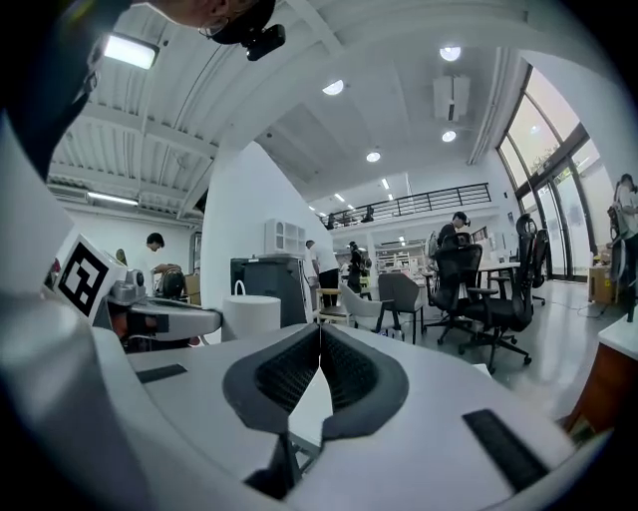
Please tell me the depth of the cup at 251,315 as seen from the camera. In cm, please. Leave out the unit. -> 15.2
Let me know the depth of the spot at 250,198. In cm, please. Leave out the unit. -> 265.6
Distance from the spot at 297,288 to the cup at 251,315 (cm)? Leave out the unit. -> 140.5
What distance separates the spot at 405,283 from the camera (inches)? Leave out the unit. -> 51.8
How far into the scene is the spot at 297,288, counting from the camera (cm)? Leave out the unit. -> 151.3
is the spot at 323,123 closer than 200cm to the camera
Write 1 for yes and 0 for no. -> 0
